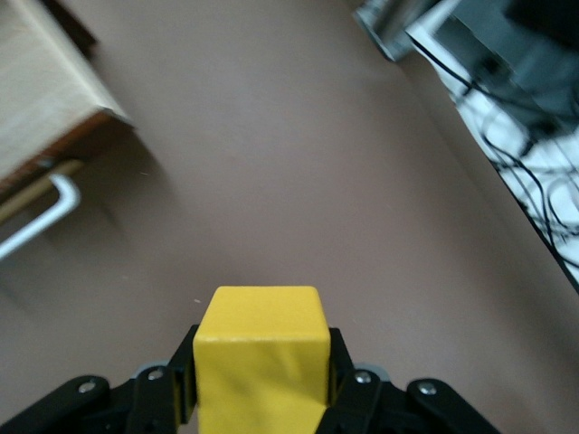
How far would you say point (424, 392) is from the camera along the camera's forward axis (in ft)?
0.341

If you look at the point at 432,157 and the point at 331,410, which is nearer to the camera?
the point at 331,410

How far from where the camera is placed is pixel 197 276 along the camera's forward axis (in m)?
0.486

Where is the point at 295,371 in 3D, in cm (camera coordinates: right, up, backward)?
(0.1, -5.8, -13.2)

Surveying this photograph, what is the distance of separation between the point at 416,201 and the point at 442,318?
0.179 metres

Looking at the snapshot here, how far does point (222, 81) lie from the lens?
483 millimetres

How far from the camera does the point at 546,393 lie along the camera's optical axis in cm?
53.1

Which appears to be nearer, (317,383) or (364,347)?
(317,383)

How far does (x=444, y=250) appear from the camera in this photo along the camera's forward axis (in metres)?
0.513

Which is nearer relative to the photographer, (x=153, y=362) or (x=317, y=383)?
(x=317, y=383)

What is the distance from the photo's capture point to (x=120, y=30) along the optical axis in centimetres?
47.0

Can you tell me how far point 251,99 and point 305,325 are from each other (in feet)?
1.347

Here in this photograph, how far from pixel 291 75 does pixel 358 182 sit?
0.177 meters

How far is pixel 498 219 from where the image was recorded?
52.0 cm

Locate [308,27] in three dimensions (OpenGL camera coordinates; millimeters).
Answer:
(24, 270, -491)

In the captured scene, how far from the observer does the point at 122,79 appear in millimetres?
471

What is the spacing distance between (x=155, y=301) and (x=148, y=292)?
1.5 cm

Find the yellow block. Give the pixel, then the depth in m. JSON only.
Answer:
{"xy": [262, 357], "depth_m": 0.131}
